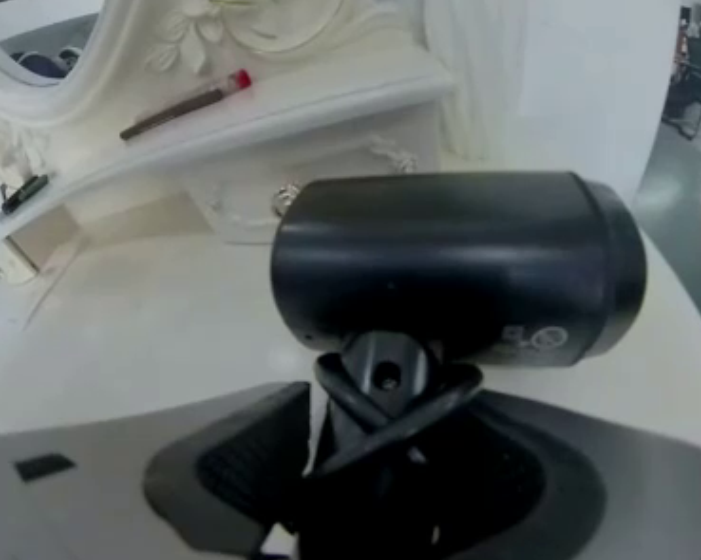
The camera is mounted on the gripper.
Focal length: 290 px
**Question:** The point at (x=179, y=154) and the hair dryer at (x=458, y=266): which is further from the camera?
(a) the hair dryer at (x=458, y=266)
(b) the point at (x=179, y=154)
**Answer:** b

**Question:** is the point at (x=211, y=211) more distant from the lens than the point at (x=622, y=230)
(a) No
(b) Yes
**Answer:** b

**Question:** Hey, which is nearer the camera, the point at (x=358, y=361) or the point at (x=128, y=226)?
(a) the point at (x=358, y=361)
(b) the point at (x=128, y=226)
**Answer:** a

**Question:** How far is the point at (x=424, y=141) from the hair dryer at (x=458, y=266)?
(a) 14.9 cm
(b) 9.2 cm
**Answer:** b

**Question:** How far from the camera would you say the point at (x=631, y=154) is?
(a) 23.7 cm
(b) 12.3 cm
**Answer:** a

